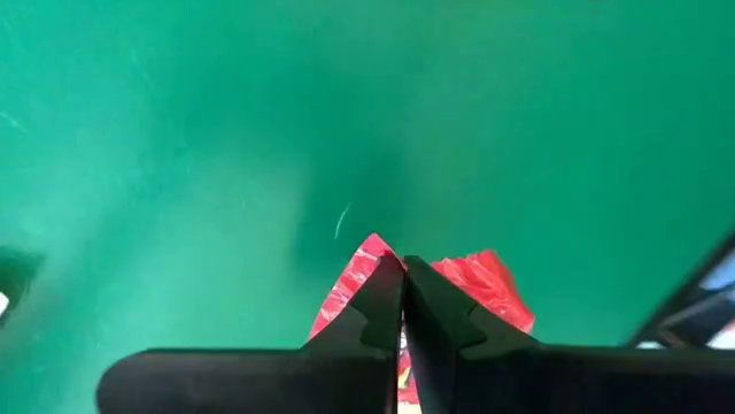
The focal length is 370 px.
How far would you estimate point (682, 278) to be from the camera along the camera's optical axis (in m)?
0.239

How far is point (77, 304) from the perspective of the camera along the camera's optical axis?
0.149m

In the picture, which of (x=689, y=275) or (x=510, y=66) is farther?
(x=689, y=275)

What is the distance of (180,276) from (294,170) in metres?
0.066

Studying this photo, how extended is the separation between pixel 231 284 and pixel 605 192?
18.8cm

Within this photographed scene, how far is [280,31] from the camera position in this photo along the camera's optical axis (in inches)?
4.86

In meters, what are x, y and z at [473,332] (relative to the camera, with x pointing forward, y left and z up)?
(0.063, -0.018, -0.021)

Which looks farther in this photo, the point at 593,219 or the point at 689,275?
the point at 689,275

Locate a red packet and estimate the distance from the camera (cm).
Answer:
(481, 289), 11.9 cm

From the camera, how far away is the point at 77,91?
118 millimetres

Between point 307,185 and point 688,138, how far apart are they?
7.54 inches

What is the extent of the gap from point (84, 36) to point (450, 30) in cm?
12.0

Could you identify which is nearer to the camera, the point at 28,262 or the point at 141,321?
the point at 28,262

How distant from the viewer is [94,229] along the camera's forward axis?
13.8cm

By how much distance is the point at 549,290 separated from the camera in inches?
8.37

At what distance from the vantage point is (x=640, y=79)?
0.538ft

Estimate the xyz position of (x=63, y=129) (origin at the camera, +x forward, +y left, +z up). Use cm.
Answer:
(12.1, 10.1, 2.7)

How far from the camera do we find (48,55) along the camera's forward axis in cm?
11.2
